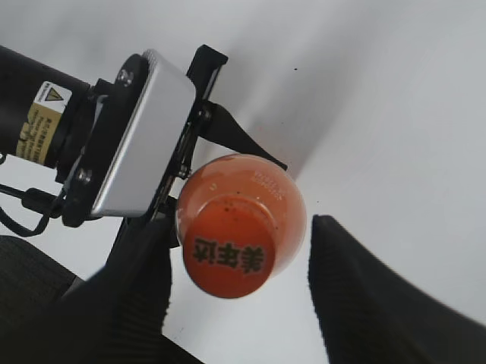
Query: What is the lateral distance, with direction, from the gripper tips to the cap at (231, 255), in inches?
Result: left: 0.1 in
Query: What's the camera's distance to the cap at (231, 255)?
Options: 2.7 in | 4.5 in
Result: 4.5 in
